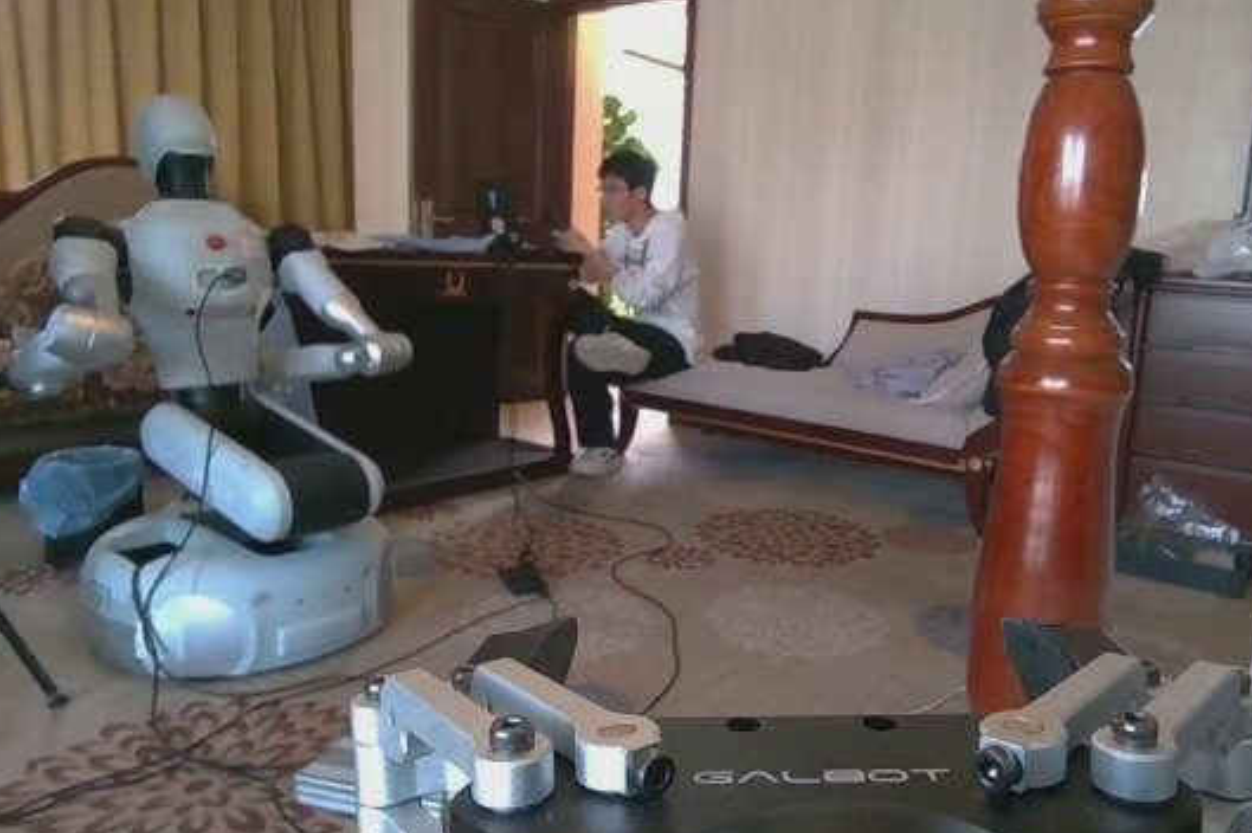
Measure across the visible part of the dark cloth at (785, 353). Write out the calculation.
Actual size ≈ 41.7 cm
Endpoints: (732, 343), (825, 361)
Size in pixels = √((825 − 732)² + (361 − 343)²) = 95 px
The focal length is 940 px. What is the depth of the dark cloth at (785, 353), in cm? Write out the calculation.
Distance = focal length × actual size / size in pixels = 940 × 41.7 / 95 = 412.6 cm
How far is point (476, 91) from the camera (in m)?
4.477
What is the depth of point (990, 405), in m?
3.020
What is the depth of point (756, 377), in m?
3.664
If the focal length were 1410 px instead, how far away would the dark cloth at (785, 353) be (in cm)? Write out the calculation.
Distance = focal length × actual size / size in pixels = 1410 × 41.7 / 95 = 618.9 cm
